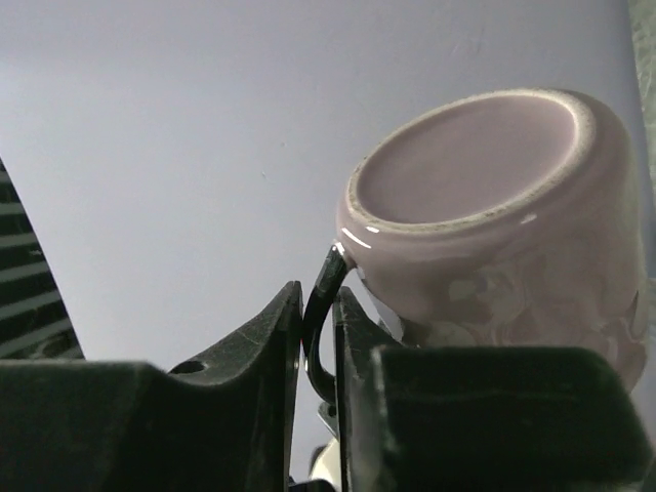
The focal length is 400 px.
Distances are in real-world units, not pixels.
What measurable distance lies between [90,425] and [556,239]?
118 millimetres

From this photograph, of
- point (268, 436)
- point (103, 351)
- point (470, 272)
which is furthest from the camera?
point (103, 351)

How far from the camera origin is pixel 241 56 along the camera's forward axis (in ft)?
1.715

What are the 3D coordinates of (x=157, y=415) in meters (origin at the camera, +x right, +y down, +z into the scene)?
(-0.016, 0.015, 0.035)

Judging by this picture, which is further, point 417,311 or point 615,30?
point 615,30

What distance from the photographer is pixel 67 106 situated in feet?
1.855

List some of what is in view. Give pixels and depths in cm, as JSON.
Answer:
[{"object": "black handle", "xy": [326, 282], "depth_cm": 13.5}]

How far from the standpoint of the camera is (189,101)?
54.3 cm

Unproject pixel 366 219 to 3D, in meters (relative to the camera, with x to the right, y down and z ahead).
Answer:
(0.010, -0.007, 0.129)

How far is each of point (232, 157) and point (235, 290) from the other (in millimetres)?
194

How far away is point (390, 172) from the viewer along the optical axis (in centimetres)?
13.9

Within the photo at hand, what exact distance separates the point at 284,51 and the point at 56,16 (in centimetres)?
31.7

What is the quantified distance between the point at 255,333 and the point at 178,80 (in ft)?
1.765

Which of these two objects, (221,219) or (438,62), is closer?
(438,62)

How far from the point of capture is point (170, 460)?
3.8 cm

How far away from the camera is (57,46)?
54.7 centimetres

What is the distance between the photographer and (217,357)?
3.24 inches

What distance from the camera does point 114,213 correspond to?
0.597 m
